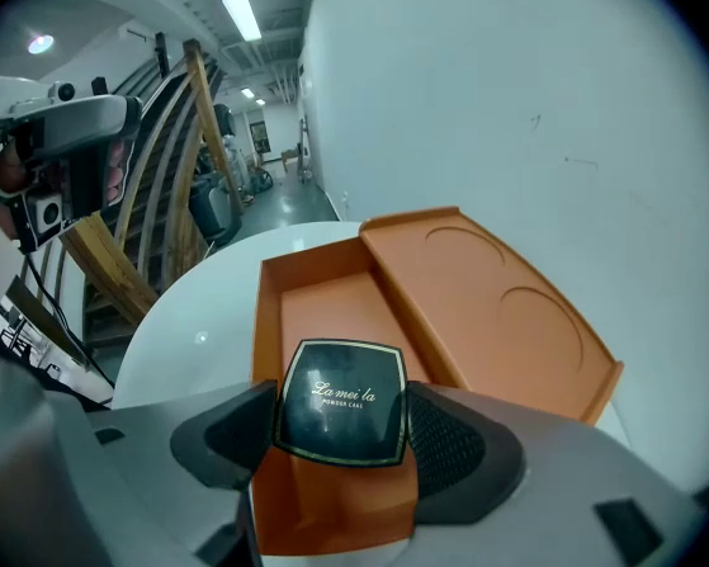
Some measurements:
Please determine how far apart the open orange box at pixel [315, 302] and the black makeup compact at pixel [341, 396] are. Report lengths in metres. A rough figure will do. -> That's roughly 0.15 m.
Of the black makeup compact at pixel [341, 396] and the open orange box at pixel [315, 302], which is a longer way from the camera? -> The open orange box.
From the camera's point of view, how much farther is the surface at [431, 150] than the surface at [360, 245]? Report lengths in metres. A rough figure will do. -> The surface at [431, 150] is farther by 0.17 m.
As seen in the photo, which lies farther from the camera: the surface at [294, 426] or the surface at [454, 287]? -> I'd go with the surface at [454, 287].
